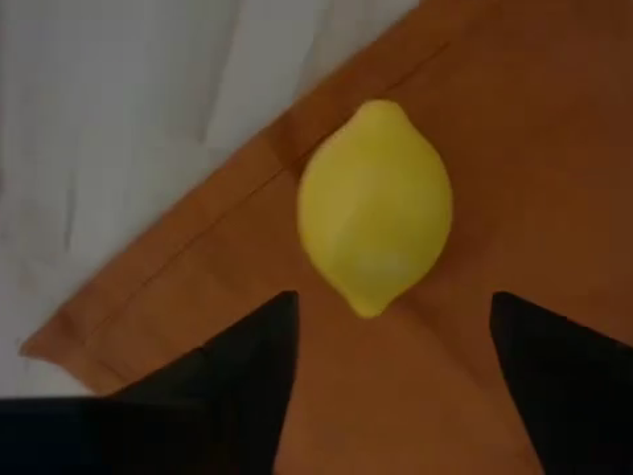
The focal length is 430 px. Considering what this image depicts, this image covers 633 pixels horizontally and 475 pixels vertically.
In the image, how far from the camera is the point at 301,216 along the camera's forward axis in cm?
11.8

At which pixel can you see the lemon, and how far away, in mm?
(375, 208), 105 mm

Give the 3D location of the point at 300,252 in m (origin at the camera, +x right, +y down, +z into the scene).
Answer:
(-0.005, 0.005, 0.149)

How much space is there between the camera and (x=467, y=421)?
16.4cm

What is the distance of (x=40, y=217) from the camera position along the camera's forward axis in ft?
0.524

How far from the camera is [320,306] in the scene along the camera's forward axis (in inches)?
6.09

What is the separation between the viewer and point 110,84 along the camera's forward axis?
14.1 centimetres

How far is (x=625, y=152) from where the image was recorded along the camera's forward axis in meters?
0.126

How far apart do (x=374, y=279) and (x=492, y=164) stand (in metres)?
0.055

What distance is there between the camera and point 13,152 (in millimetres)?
152

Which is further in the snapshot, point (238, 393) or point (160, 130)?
point (160, 130)

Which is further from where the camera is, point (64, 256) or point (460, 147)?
point (64, 256)

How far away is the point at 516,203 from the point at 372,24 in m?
0.072

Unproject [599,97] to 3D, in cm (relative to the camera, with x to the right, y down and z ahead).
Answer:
(8.6, -4.3, 12.2)

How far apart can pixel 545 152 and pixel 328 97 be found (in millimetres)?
70

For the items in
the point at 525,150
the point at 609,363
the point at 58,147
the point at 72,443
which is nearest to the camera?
the point at 72,443

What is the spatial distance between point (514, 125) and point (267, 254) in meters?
0.091

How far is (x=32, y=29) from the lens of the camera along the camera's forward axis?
0.139 metres
